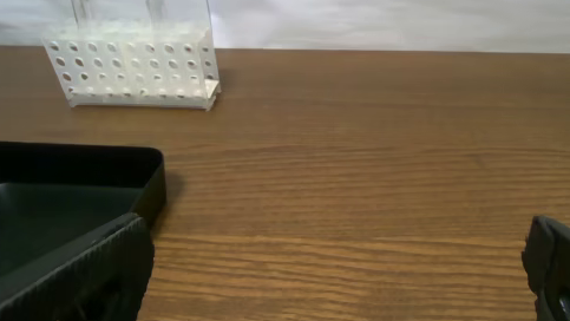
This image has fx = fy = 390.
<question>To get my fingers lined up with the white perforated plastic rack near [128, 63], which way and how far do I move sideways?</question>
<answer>Left by 26.5 cm</answer>
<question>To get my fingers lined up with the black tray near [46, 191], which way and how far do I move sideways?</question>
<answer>Left by 27.4 cm</answer>
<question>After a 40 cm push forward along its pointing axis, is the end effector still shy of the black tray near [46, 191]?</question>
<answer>No</answer>
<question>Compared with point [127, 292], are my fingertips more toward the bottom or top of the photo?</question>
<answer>Top</answer>
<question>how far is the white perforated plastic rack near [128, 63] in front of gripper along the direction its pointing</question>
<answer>32.2 cm</answer>
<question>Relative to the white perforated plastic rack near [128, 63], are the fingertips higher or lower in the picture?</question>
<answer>Lower</answer>
